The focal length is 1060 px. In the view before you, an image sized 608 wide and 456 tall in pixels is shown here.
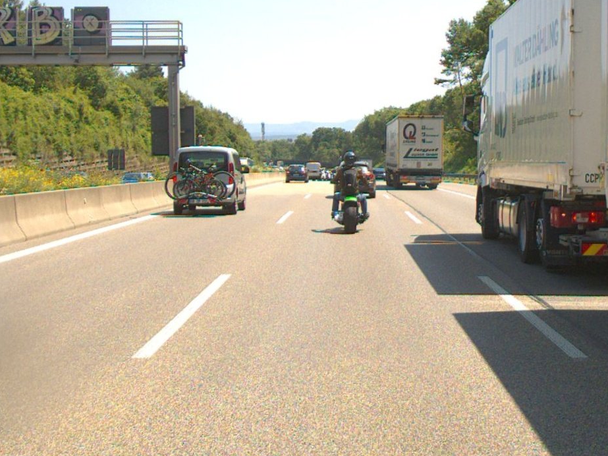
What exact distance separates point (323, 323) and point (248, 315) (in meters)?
0.99

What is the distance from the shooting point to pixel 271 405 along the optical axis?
676cm

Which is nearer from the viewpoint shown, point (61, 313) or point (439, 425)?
point (439, 425)

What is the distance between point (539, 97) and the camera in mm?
14869

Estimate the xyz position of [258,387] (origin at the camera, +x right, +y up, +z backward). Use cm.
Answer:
(-30, -102, -725)

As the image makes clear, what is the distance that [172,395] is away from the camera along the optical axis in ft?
23.1

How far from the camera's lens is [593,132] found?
12124mm

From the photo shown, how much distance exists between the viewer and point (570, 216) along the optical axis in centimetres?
1307

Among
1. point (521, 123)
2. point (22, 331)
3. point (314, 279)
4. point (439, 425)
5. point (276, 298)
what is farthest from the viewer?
point (521, 123)

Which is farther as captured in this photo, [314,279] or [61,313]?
[314,279]

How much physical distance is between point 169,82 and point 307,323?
35005 millimetres

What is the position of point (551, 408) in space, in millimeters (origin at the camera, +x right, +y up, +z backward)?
(1543, -1077, -6642)

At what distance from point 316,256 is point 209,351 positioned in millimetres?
8545

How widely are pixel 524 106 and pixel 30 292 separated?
7892mm

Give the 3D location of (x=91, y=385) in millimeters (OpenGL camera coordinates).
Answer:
(-1436, -1010, -7384)

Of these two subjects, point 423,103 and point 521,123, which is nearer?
point 521,123

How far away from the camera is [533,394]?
276 inches

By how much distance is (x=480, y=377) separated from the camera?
7.58 meters

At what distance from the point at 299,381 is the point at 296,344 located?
1560 mm

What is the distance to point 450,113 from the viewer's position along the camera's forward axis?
58399mm

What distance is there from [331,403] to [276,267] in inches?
336

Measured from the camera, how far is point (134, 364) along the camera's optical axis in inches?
318

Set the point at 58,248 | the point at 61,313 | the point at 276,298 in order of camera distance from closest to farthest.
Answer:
the point at 61,313, the point at 276,298, the point at 58,248
